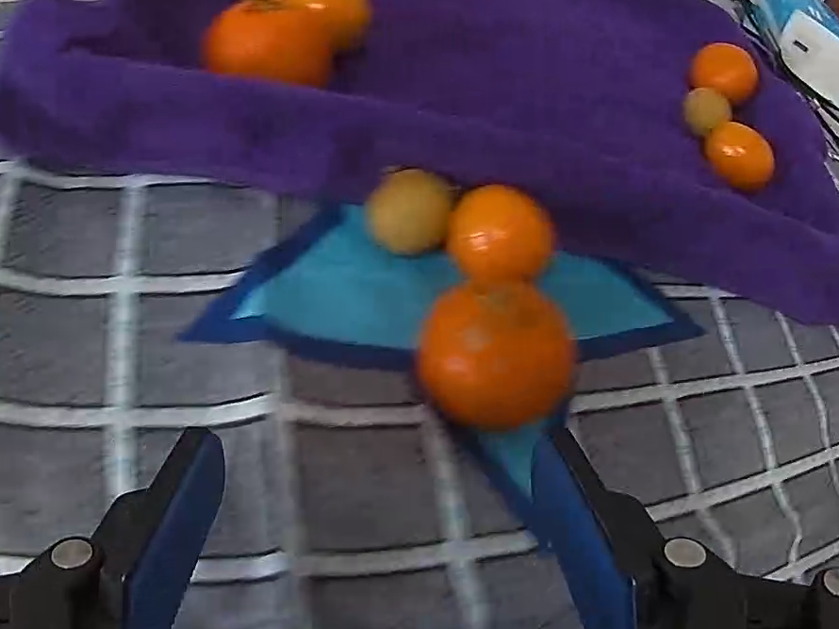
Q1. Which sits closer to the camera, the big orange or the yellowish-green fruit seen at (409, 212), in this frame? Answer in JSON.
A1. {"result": "big orange"}

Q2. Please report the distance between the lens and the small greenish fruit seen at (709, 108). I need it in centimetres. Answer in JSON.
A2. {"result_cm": 24.4}

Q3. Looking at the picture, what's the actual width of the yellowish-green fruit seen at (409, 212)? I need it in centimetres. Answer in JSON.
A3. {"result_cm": 2.5}

